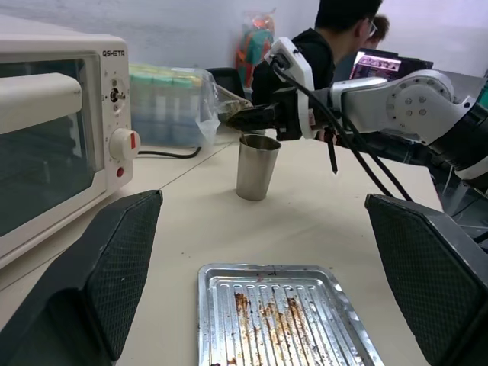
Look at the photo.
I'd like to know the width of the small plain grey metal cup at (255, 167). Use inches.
I'd put it at 2.0in.
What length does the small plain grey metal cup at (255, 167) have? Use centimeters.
Probably 9.6cm.
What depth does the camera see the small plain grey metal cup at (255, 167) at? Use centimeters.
It's about 41.3cm away.
